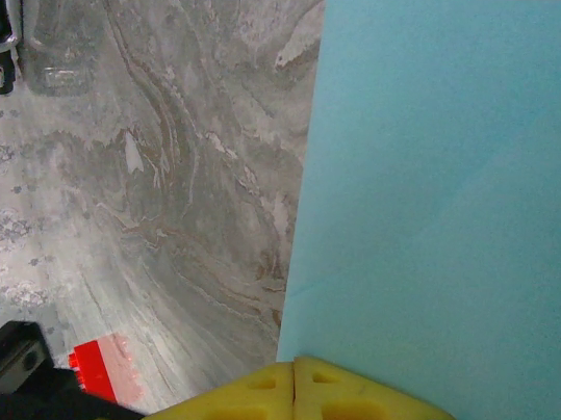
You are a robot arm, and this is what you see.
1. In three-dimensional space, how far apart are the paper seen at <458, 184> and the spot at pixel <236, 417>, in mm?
54 mm
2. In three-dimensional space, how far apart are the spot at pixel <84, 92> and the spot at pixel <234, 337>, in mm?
167 mm
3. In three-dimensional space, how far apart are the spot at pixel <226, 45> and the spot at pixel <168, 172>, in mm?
59 mm
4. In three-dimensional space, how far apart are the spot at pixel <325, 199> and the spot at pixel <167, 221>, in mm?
93 mm
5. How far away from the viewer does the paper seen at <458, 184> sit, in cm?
5.7 cm
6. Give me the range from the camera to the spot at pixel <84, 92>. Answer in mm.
222 mm
